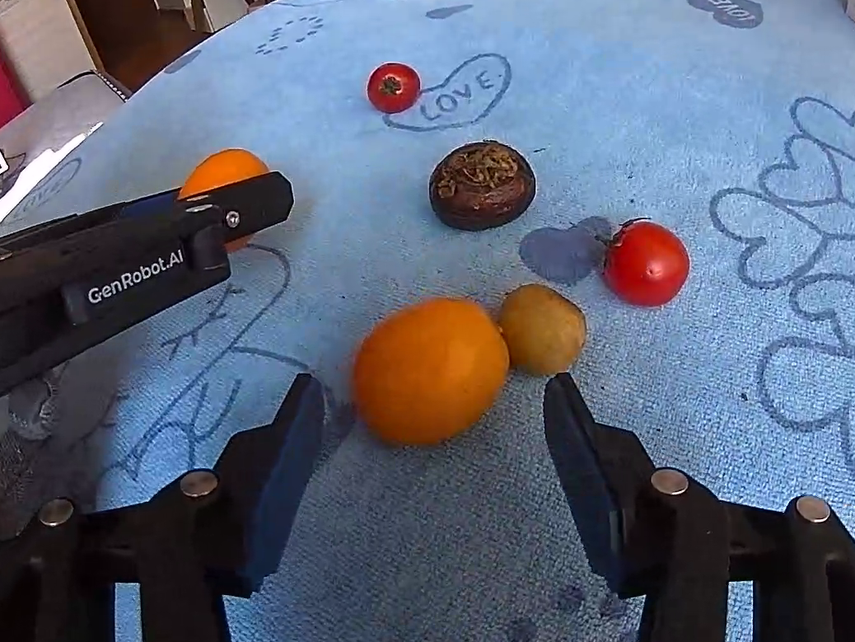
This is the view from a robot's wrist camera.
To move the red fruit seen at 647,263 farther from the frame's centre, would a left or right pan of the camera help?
Left
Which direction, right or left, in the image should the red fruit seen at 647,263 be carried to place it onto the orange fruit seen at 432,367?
Left
